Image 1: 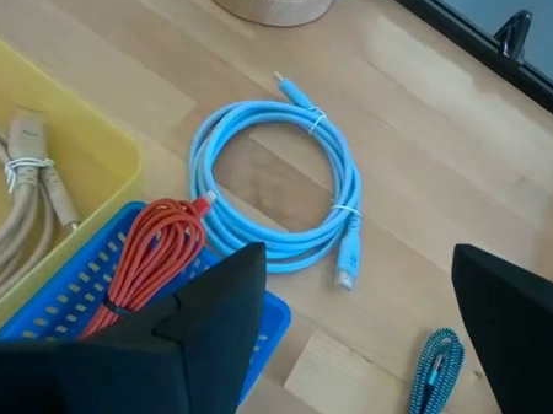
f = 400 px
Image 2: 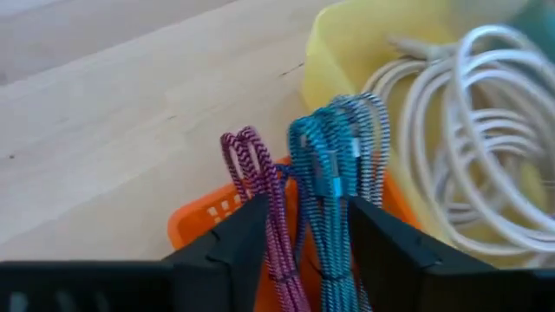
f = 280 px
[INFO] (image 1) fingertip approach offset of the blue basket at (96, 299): 86 mm.
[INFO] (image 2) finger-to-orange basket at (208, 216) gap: 55 mm.
